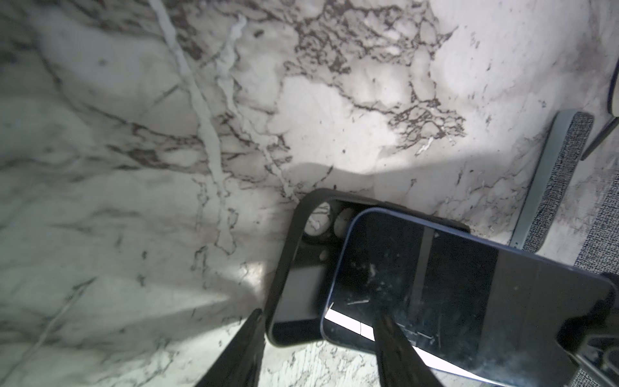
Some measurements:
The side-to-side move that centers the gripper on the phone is 83mm right.
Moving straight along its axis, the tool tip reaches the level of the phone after 13mm.
